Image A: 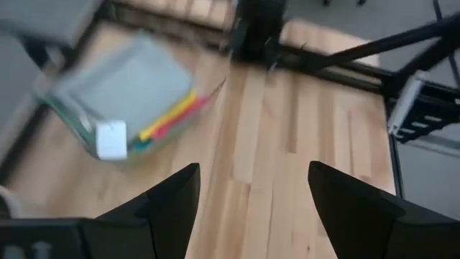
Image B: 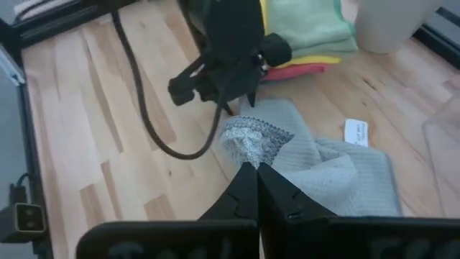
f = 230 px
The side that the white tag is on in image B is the right.
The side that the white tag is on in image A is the left.
